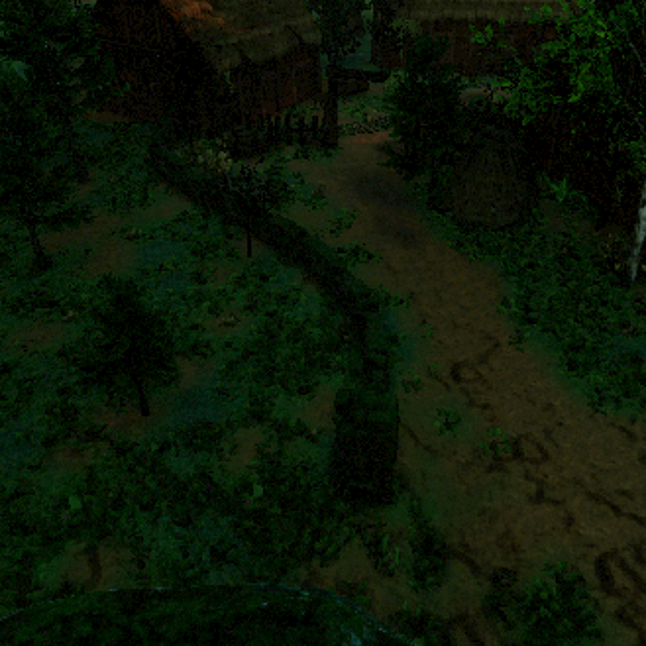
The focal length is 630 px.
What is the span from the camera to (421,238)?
2123cm

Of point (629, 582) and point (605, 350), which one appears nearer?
point (629, 582)

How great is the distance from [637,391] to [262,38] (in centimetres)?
2243

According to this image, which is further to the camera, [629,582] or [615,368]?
[615,368]

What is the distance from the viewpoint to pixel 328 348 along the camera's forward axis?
1679 cm

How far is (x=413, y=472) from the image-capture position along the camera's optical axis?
13851mm

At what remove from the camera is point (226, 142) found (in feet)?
84.7

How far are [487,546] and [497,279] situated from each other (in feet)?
28.7

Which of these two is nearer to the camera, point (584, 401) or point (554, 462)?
point (554, 462)

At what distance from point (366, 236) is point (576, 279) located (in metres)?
7.10

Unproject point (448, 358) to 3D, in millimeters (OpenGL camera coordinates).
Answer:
(3411, -826, -16934)

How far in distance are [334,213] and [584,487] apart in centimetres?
1290

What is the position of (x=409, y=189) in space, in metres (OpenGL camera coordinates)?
(3.38, 5.24, -23.51)

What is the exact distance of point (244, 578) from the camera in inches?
470

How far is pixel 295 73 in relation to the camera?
101 ft

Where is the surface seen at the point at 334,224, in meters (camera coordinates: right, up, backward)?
(0.48, 3.59, -22.00)

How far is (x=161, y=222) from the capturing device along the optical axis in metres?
21.9

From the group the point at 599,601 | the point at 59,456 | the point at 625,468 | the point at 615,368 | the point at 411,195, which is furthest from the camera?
the point at 411,195

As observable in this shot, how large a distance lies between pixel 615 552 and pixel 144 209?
59.2 feet

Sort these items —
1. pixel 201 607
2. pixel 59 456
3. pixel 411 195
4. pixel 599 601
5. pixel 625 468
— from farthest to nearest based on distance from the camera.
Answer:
pixel 411 195, pixel 59 456, pixel 625 468, pixel 599 601, pixel 201 607

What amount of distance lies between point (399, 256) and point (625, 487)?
10049mm

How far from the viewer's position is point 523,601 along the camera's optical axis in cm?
1143

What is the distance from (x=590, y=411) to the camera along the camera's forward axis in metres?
14.7
